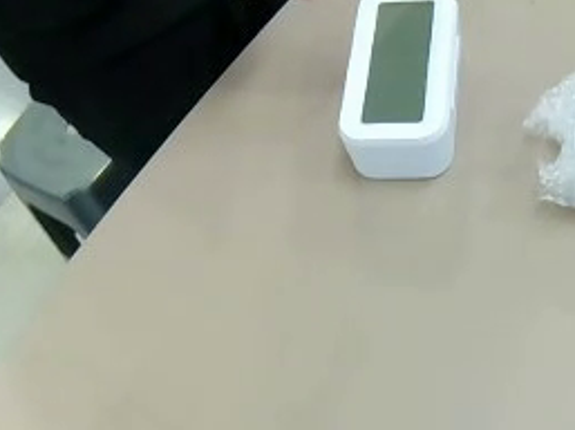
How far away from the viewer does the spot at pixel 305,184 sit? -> Approx. 560mm.
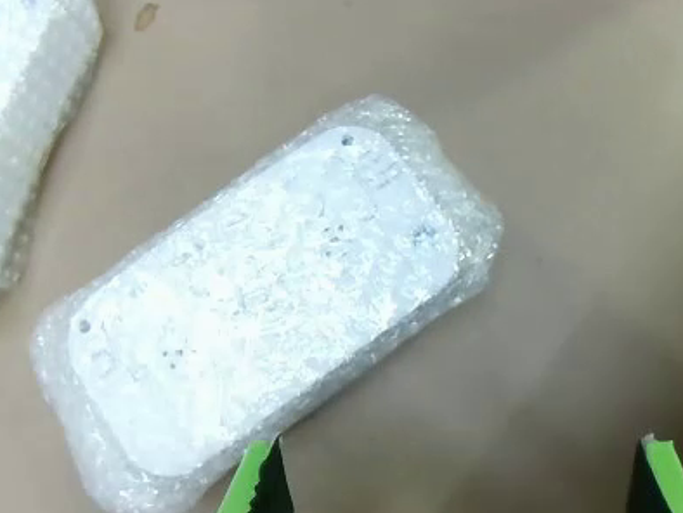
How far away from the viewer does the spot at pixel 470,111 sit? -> Approx. 270mm.
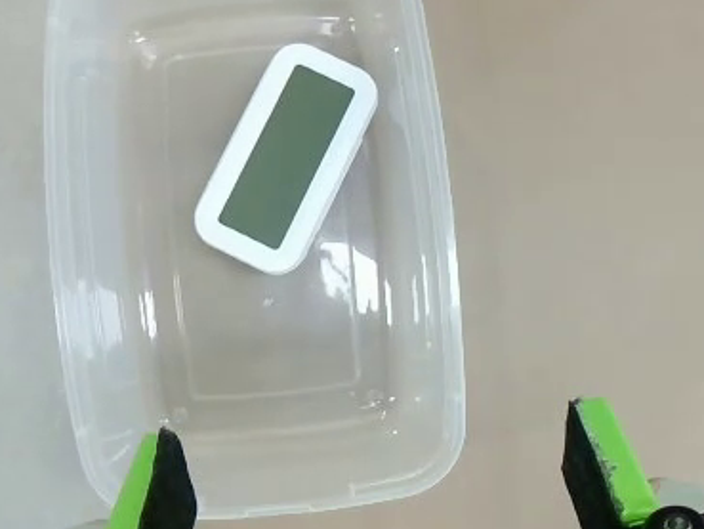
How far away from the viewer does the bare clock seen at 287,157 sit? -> Approx. 412mm.
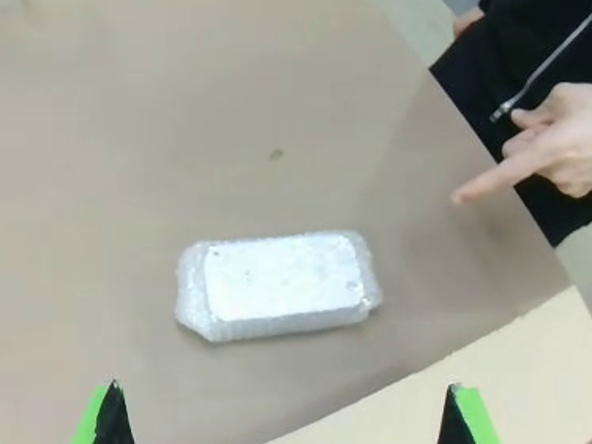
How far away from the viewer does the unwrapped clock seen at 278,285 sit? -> Approx. 482mm.
